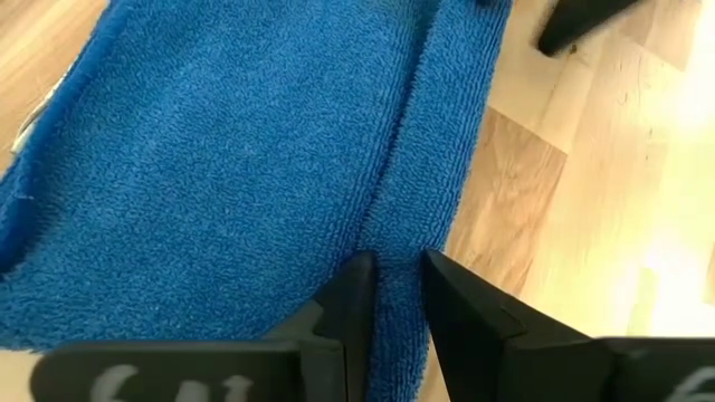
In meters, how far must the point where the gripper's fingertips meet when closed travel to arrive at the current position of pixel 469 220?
0.04

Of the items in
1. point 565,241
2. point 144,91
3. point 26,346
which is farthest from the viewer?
point 565,241

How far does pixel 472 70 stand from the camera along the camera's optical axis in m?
0.12

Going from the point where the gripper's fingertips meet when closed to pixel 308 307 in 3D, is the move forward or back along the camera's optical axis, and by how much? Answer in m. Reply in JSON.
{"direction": "back", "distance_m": 0.039}

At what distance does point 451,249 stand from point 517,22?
10.0cm

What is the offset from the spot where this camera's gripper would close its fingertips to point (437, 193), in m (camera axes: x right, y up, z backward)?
(0.013, 0.022, -0.002)

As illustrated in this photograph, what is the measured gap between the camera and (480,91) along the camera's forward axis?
0.405 ft

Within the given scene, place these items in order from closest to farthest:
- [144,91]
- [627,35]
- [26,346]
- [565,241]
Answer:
[26,346]
[144,91]
[565,241]
[627,35]

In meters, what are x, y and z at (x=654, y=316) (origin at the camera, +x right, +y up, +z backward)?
(0.111, -0.042, -0.135)

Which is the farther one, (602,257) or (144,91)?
(602,257)

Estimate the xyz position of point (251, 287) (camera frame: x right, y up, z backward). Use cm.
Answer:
(-2.9, -2.2, -9.7)

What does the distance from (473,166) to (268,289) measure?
8.1 cm

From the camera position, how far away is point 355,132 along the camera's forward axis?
11.4 cm

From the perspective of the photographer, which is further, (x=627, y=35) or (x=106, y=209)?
(x=627, y=35)

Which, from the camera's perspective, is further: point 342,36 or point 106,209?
point 342,36

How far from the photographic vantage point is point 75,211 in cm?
9.4

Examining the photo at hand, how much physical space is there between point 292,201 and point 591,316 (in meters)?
0.11

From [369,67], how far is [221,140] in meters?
0.05

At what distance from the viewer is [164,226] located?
0.319 feet

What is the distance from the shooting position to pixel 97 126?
0.10m

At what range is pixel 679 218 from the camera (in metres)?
0.15

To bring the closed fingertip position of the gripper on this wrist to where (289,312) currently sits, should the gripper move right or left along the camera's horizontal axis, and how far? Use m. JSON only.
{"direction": "left", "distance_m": 0.029}

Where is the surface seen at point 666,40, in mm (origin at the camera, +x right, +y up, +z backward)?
(141, 75, -165)

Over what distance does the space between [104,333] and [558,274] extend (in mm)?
140

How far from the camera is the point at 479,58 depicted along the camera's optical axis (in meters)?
0.13

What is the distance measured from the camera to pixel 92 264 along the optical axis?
91mm

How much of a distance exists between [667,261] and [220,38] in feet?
0.60
